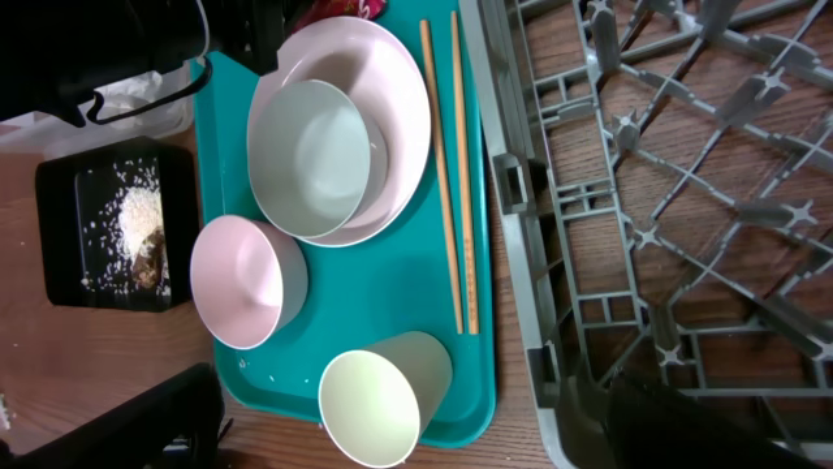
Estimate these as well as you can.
Q1. How much do the fingers need to go left or right to get in line with the cup at <385, 382>? Answer in centimeters. Leave out the unit. Use signs: + is right.
A1. -1.9

Q2. Quick one: is the teal tray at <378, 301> leftward of the tool tip? True or false?
A2. True.

Q3. Give the horizontal offset in the image from the fingertips to the pale plate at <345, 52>. Answer in centimeters. Leave out the unit. Use signs: + is right.
A3. -5.7

